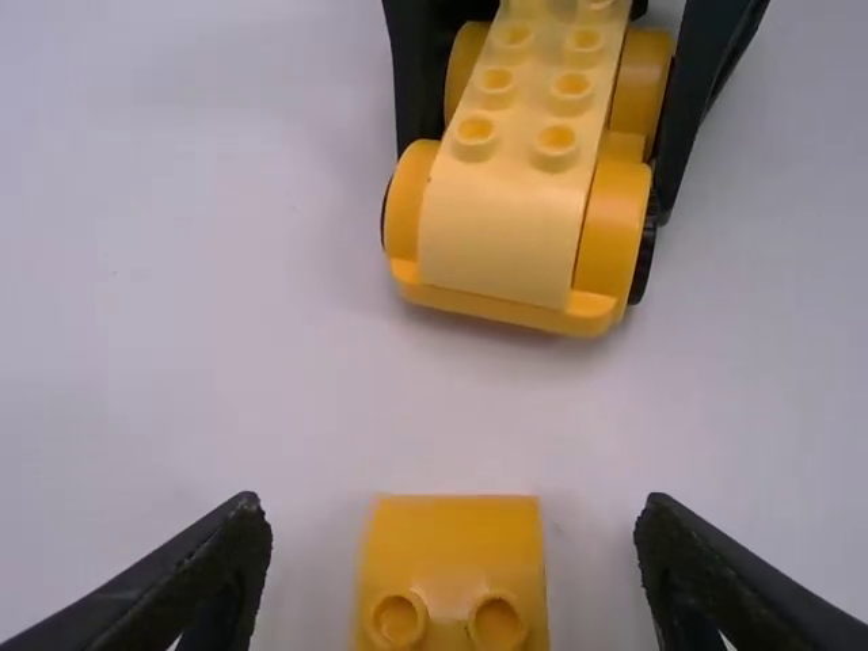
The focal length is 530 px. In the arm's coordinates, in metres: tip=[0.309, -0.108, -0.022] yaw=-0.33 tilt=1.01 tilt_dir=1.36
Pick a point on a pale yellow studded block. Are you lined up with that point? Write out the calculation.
Pale yellow studded block: at (505, 202)
Going straight down, the gripper lands at: (448, 522)
Gap right in the image ≈ 0.015 m
Gap up in the image ≈ 0.058 m
Image right, in the arm's axes = (cos(yaw), sin(yaw)) = (cos(-0.33), sin(-0.33)) = (0.946, -0.324)
Image up, in the arm's axes = (-sin(yaw), cos(yaw)) = (0.324, 0.946)
Move = gap right * image right + gap up * image up = 0.015 * (0.946, -0.324) + 0.058 * (0.324, 0.946) = (0.033, 0.050) m
New position = tip + move = (0.309, -0.108) + (0.033, 0.050) = (0.342, -0.058) m
Distance to move = sqrt(0.033^2 + 0.050^2) = 0.060 m
Lined up (within 0.02 m)? 0.060 >= 0.02, so no
